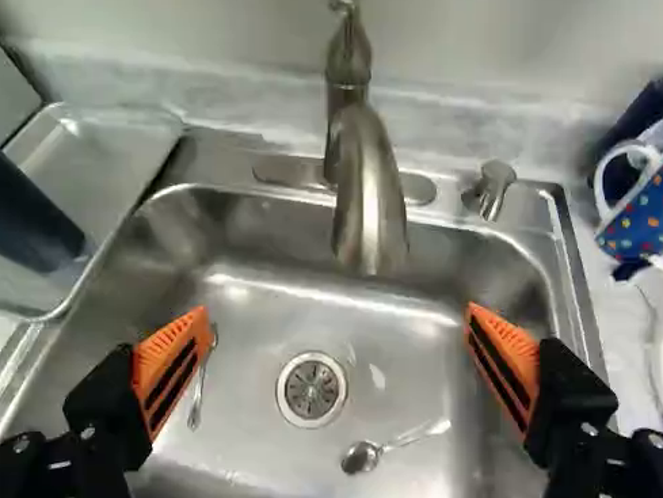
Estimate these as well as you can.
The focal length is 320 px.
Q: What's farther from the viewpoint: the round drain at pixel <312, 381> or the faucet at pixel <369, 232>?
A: The farther one is the round drain.
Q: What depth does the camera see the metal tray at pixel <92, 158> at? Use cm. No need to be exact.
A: It's about 49 cm away.
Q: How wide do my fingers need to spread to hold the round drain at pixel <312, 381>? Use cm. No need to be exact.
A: I'd estimate 11 cm.
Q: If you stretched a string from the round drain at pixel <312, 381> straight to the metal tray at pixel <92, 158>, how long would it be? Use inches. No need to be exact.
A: Best guess: 19 in.
